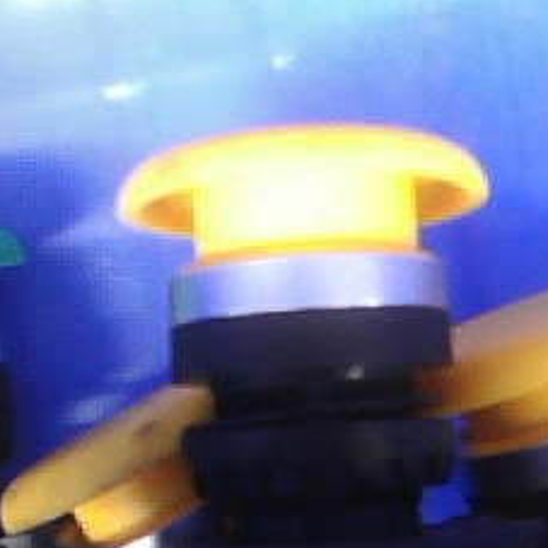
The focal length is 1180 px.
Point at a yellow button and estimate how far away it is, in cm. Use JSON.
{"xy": [310, 187], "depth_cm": 11.2}
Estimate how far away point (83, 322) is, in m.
0.17
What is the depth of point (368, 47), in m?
0.16
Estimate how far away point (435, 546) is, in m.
0.11
